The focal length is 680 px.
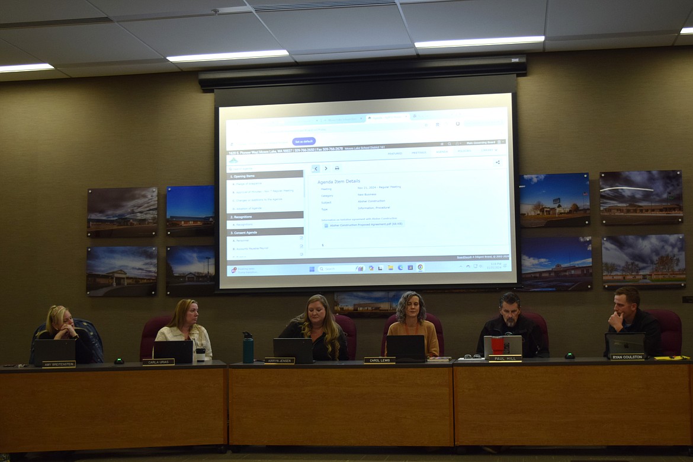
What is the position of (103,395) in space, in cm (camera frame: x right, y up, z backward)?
(-163, -110, -454)

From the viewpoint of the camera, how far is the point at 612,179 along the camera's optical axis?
5.62 m

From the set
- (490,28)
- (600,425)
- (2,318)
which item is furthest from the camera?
(2,318)

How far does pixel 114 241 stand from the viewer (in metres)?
6.23

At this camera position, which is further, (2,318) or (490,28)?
(2,318)

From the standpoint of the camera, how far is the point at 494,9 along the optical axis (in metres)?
4.91

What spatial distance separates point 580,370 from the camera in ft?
14.0

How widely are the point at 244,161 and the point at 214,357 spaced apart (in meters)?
1.76

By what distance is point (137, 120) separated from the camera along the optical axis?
6289 mm

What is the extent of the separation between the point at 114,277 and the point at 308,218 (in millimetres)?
1866

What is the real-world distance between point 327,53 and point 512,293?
2544 mm

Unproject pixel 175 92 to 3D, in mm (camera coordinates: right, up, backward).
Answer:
(-1584, 1275, -6258)

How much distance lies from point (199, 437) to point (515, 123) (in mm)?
3532

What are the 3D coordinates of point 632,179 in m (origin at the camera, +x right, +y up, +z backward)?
(2.37, 0.43, -5.59)

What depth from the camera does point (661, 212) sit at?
5.54 m

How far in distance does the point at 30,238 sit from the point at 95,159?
95 cm

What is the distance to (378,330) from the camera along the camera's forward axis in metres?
5.85

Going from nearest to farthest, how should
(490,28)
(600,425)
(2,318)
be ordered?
(600,425) < (490,28) < (2,318)

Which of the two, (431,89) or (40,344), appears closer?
(40,344)

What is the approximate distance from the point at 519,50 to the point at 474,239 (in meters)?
1.65

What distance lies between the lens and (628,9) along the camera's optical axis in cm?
488

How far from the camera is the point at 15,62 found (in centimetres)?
592

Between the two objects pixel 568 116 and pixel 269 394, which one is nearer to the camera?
pixel 269 394
